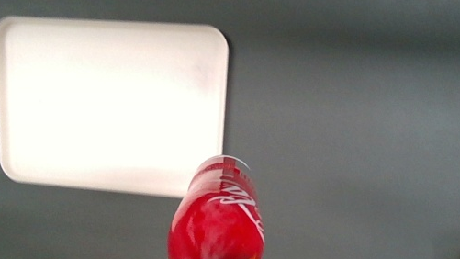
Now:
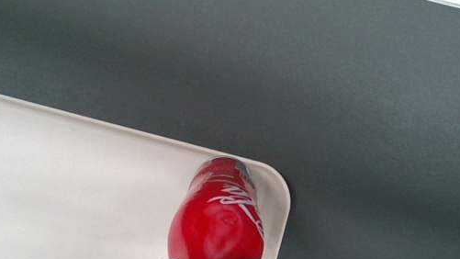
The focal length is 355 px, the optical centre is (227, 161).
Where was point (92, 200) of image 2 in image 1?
[117, 70]
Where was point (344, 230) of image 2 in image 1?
[261, 57]
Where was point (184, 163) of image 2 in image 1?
[163, 37]
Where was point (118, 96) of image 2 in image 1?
[117, 5]
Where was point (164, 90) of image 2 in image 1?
out of view
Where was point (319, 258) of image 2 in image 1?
[250, 76]
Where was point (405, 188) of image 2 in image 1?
[293, 24]
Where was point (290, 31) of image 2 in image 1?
out of view
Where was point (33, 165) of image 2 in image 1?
[80, 57]
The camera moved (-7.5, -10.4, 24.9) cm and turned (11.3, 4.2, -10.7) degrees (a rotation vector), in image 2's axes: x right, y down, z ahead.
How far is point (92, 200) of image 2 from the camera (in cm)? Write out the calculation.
Same point in image 1: (117, 70)
Lens distortion: small
With the camera's turn undone = (117, 70) rotated by (-11.3, -4.2, 10.7) degrees = (105, 119)
Shift in y = 119 - 200 = -81 px
Pixels from centre = 119 - 161 = -42 px
Depth = (focal length * move down - pixels from centre * move ahead) / shift = (355 * (-10.4) - (-42) * 24.9) / (-81) = (-3692 - (-1045.8)) / (-81) = -2646.2 / (-81) = 32.7 cm
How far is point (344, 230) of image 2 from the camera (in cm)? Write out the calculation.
Same point in image 1: (261, 57)
Lens distortion: small
With the camera's turn undone = (261, 57) rotated by (-11.3, -4.2, 10.7) degrees = (246, 135)
Shift in x = 246 - 344 = -98 px
Pixels from centre = 246 - 227 = 19 px
Depth = (focal length * move right - pixels from centre * move ahead) / shift = (355 * (-7.5) - 19 * 24.9) / (-98) = (-2662.5 - 473.1) / (-98) = -3135.6 / (-98) = 32.0 cm
